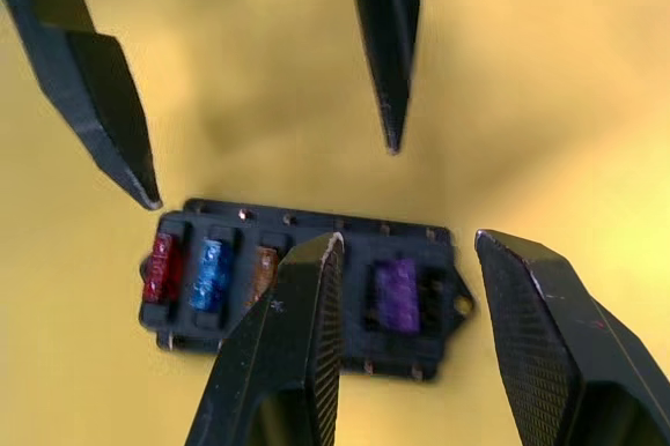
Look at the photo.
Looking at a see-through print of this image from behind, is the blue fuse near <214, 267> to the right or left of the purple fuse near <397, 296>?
right
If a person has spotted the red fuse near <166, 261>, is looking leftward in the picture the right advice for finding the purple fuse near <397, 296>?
no
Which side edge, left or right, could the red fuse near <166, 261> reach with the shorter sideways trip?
left
